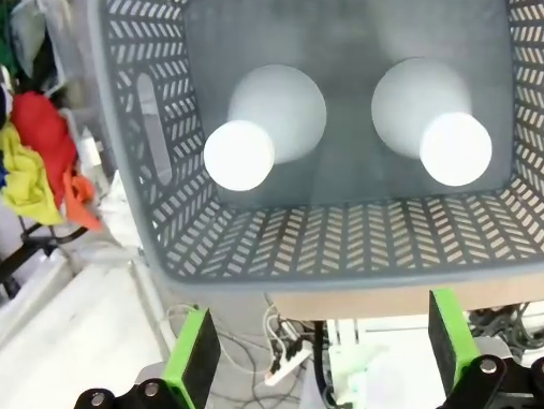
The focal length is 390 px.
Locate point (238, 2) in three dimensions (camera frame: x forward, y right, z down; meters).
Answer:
(0.302, -0.029, -0.172)

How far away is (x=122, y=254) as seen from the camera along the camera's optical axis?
1576mm

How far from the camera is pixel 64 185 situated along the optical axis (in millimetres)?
1213

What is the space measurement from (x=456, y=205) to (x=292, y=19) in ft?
0.693

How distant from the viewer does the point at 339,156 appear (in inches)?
13.33

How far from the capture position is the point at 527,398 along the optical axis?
0.243 feet

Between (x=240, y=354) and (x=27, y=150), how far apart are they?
1.265 m

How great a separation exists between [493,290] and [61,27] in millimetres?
1495

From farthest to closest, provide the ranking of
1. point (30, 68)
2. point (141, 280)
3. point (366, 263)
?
point (141, 280) > point (30, 68) > point (366, 263)

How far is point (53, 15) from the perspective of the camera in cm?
114.3

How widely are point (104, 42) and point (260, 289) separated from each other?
0.193m

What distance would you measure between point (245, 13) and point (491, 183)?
10.48 inches

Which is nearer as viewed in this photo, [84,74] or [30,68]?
[30,68]

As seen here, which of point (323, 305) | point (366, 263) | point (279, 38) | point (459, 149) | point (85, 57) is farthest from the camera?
point (85, 57)

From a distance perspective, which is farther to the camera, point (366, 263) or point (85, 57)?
point (85, 57)

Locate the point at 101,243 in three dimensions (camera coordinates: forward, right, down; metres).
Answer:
(1.580, -0.741, 0.168)

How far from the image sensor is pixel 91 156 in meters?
1.280

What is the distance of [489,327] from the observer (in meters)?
0.505

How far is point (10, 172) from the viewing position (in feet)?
3.935

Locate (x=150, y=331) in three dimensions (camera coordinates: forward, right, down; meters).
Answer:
(1.626, -0.544, 0.565)

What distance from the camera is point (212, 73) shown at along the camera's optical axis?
33.2 cm

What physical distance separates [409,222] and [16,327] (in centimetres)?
151.3

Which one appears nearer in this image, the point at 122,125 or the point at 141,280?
the point at 122,125
